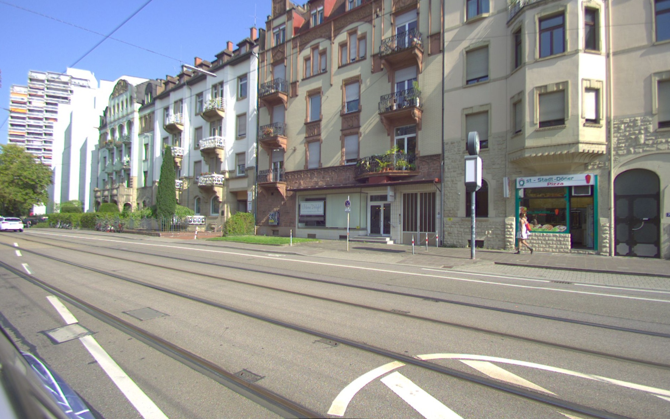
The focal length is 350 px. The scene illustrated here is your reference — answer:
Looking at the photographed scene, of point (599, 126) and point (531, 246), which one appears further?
point (531, 246)

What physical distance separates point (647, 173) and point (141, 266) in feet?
63.7

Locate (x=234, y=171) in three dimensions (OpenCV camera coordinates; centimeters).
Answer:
(-878, -327, 3208)

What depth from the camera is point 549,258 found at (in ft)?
45.9

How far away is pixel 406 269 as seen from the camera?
1242 cm

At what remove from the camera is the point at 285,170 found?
90.4 feet

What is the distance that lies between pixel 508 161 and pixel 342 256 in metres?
9.44

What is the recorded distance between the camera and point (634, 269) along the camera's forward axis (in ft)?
37.8

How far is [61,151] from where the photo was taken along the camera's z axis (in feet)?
246

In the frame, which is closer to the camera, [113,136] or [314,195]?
[314,195]

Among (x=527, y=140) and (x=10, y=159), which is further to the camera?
(x=10, y=159)

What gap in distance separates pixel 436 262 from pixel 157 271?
32.8 feet

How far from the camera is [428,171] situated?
19.9 meters

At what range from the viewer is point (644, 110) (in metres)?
14.2

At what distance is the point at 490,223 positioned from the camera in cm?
1769

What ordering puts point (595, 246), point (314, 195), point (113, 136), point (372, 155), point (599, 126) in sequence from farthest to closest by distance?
point (113, 136) > point (314, 195) > point (372, 155) > point (595, 246) > point (599, 126)

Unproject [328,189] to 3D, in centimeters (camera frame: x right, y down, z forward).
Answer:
(-8, -123, 2404)

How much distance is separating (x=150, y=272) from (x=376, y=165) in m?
15.5

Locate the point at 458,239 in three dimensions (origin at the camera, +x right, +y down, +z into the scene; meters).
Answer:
(6.92, 1.62, 18.68)

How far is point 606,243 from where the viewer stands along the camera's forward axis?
14.7 metres

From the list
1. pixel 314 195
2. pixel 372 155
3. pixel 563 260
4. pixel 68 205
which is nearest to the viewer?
pixel 563 260

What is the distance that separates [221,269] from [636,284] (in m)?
11.9

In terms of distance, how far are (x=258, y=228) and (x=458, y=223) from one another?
16851 millimetres
